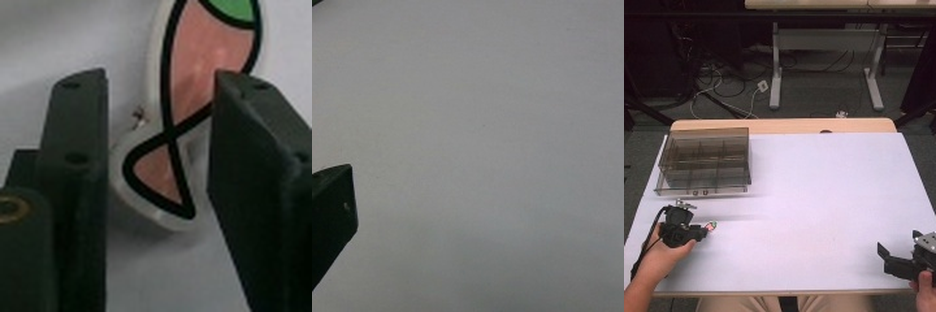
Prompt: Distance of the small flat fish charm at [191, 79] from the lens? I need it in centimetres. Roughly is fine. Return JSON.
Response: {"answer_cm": 10}

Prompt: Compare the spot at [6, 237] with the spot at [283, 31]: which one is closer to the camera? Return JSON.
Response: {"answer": "spot at [6, 237]"}

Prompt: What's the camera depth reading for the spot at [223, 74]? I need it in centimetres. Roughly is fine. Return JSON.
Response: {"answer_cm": 10}

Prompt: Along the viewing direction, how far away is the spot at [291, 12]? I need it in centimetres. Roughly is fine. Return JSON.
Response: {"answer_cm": 12}

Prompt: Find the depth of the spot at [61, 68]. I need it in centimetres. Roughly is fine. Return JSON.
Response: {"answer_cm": 11}

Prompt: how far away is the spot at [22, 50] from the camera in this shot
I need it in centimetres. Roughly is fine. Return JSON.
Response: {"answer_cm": 11}

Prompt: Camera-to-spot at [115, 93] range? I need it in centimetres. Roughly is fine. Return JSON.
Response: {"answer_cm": 11}

